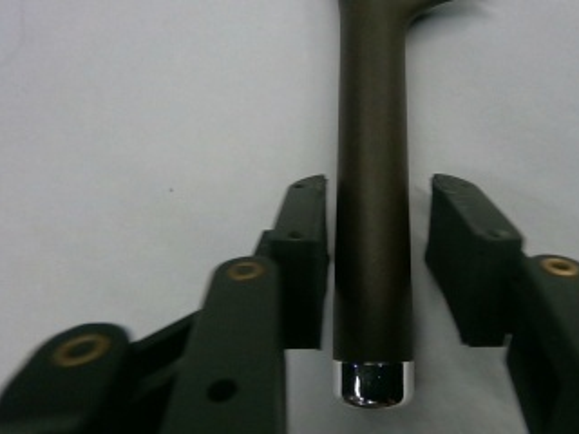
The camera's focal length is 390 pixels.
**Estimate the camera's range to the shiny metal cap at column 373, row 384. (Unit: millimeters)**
It's about 80 mm away.

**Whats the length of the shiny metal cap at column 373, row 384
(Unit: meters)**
Roughly 0.016 m.

